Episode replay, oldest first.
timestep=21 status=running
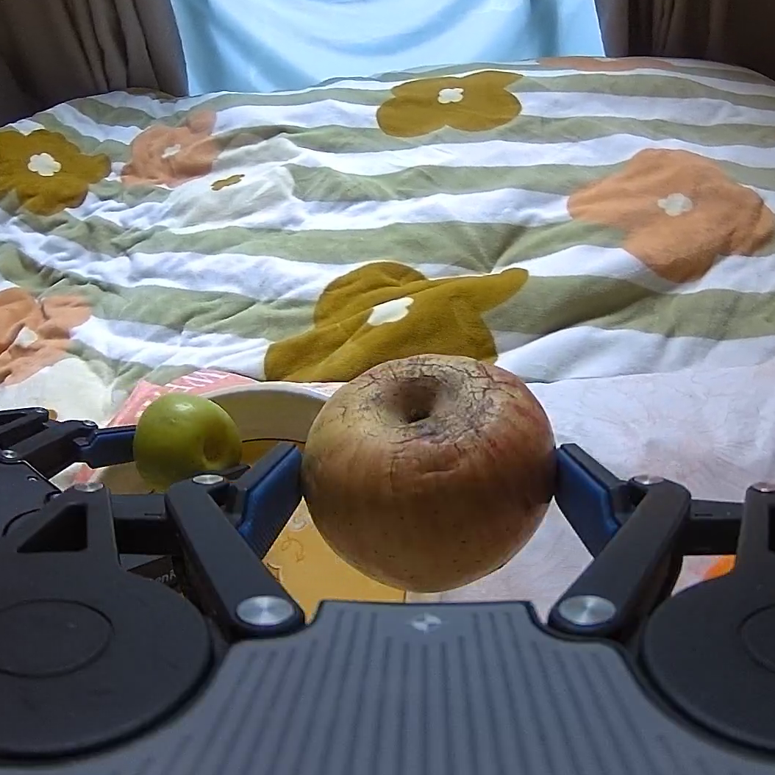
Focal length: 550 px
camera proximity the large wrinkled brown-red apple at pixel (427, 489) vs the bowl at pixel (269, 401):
The large wrinkled brown-red apple.
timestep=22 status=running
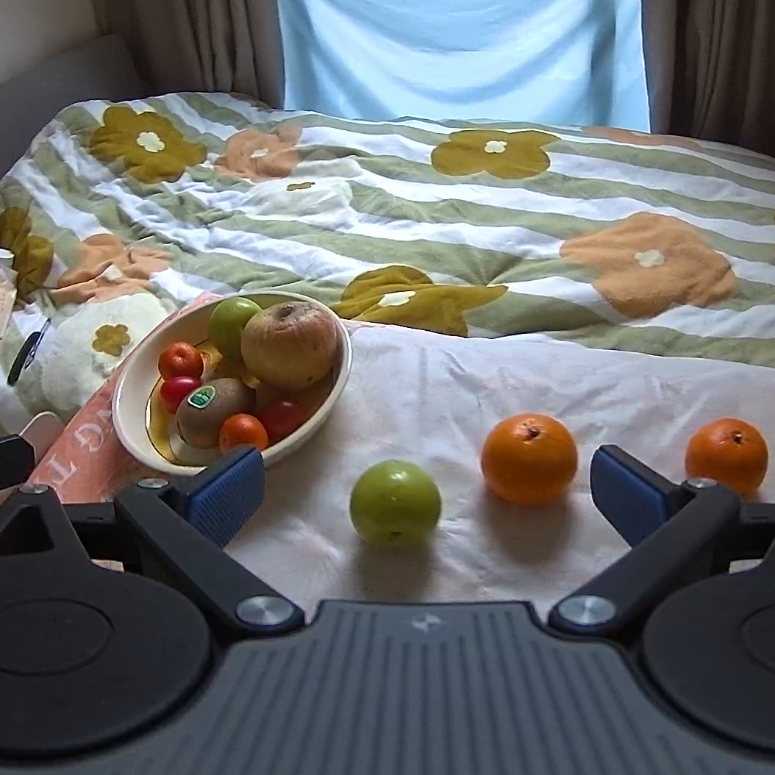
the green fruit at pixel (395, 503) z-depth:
11.6 inches.
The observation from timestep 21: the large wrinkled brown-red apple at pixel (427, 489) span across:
2.4 inches.
